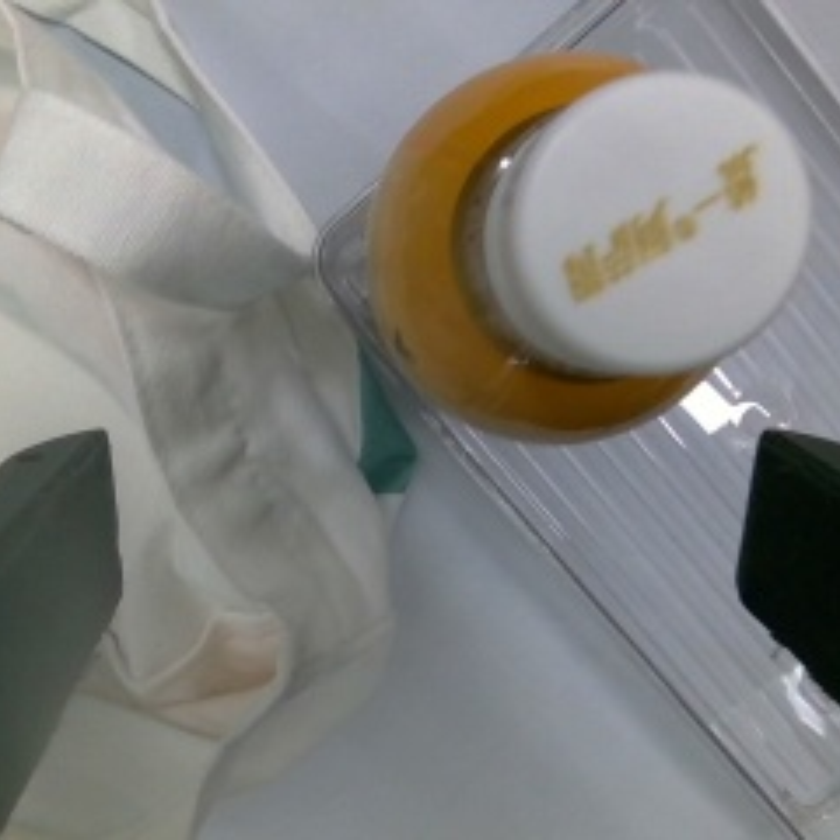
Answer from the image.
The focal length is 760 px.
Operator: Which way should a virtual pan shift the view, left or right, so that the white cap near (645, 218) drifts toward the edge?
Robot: left
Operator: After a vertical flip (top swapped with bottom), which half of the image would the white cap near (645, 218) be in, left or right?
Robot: right
